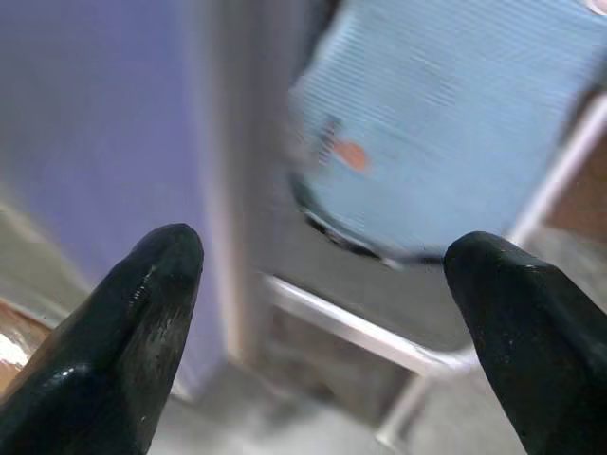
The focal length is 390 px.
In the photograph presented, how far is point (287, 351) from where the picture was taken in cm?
80.9

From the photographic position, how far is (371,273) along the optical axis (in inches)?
17.34

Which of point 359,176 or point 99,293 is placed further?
point 359,176

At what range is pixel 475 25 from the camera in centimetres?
35.8

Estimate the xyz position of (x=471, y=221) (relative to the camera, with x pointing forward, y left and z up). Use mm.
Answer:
(400, -176, 3)

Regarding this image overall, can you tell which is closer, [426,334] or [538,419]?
[538,419]

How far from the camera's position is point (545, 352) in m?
0.07

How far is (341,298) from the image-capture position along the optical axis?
0.42 m

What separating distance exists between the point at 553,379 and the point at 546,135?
0.38 m

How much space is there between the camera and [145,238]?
88mm

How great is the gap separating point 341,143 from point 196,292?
335 millimetres

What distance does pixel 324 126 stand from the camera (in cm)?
41.4

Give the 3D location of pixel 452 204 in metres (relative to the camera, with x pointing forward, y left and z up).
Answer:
(0.398, -0.155, 0.020)

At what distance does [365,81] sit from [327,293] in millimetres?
228

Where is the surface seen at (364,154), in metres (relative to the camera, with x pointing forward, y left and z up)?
(0.406, -0.065, 0.073)

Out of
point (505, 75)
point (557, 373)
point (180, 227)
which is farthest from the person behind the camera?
point (505, 75)

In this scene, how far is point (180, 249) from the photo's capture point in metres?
0.09

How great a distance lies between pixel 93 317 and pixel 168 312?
0.053 ft

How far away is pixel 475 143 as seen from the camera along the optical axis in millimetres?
383

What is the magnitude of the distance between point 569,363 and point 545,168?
388 millimetres

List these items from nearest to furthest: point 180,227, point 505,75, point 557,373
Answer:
1. point 557,373
2. point 180,227
3. point 505,75

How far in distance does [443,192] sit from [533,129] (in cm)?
10.3

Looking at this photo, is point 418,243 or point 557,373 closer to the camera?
point 557,373
